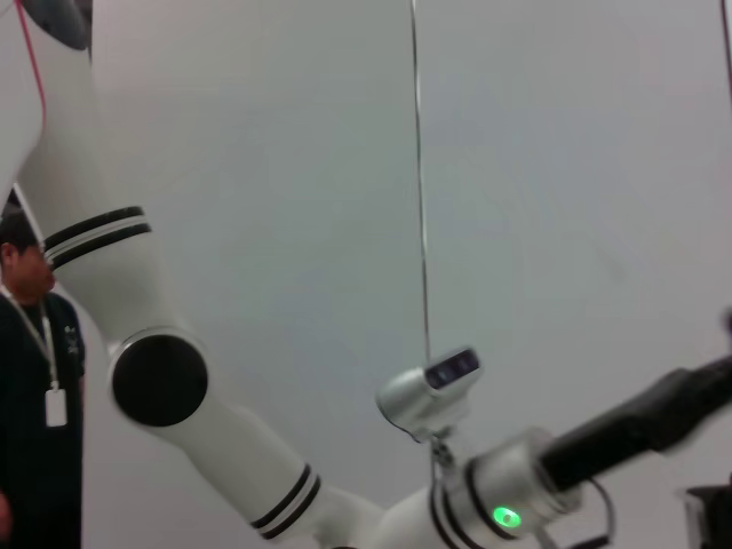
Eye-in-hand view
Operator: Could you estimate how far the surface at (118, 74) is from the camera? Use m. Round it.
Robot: 0.86 metres
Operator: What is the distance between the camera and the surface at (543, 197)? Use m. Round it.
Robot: 0.85 metres
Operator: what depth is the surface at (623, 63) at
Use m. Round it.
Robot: 0.85 metres
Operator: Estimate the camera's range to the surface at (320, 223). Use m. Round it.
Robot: 0.85 metres
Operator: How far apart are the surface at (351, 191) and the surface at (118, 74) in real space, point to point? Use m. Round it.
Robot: 0.32 metres
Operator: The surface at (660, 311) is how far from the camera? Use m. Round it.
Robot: 0.82 metres
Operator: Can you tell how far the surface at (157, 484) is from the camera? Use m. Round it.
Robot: 0.77 metres
